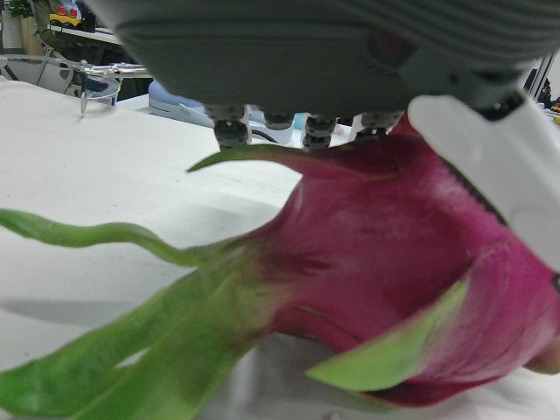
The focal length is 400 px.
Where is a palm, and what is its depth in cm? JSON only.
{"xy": [349, 52], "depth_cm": 7.8}
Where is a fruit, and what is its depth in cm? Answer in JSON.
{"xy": [394, 297], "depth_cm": 12.5}
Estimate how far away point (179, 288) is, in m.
0.132
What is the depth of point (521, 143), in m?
0.076
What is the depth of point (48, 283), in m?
0.187
